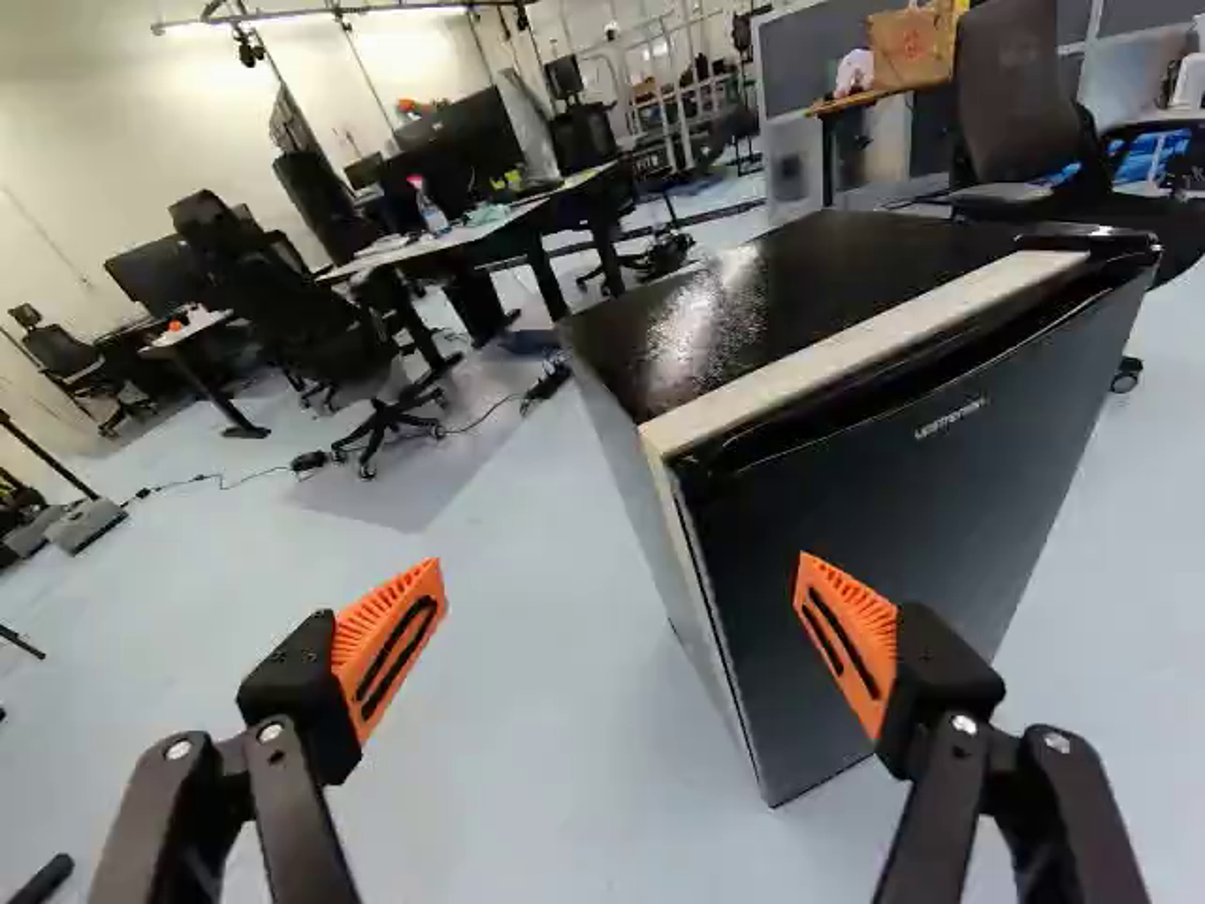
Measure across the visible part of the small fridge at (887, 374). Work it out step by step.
True size: about 72.2 cm
Endpoints: (819, 213), (1001, 642)
Size in the image = sqrt((1001 - 819)^2 + (642 - 213)^2) = 466 px
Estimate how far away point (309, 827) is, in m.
0.085
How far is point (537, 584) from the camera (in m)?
1.358
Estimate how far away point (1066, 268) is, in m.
0.379
